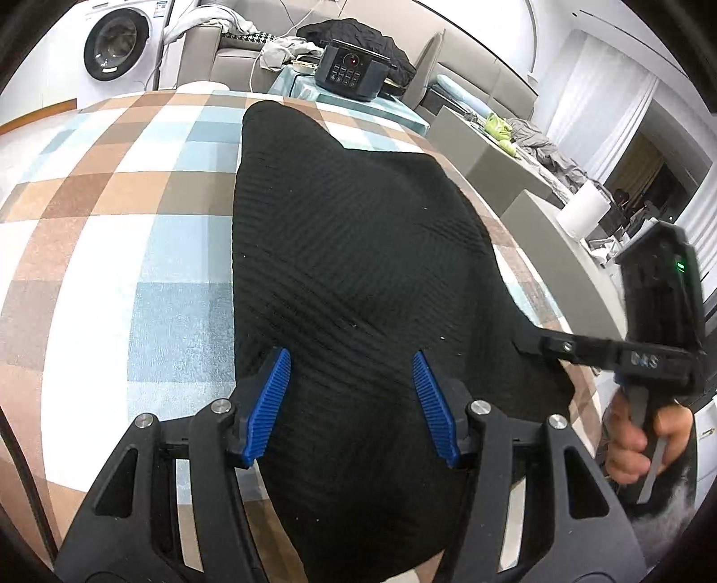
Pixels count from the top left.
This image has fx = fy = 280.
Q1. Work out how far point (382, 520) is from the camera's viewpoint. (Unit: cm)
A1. 9.8

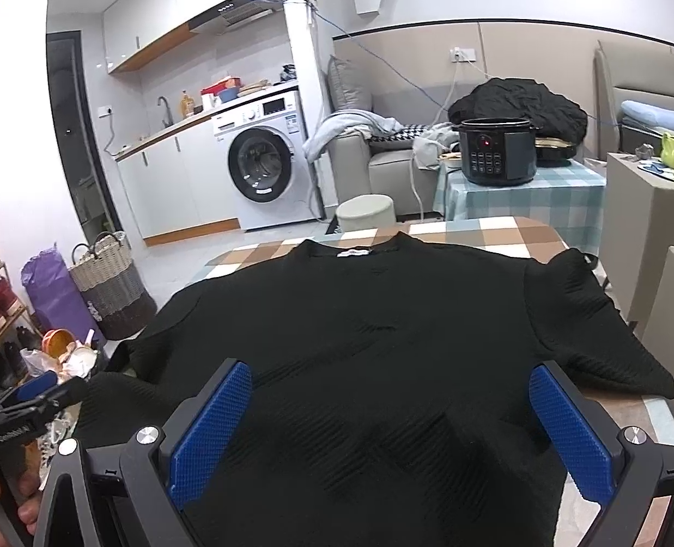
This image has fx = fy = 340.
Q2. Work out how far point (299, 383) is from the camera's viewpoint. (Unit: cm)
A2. 30.6

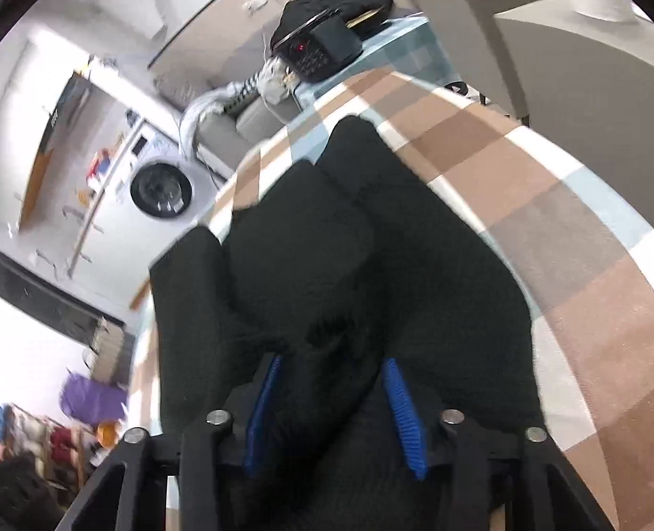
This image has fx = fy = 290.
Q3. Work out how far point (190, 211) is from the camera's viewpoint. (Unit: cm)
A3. 210.8

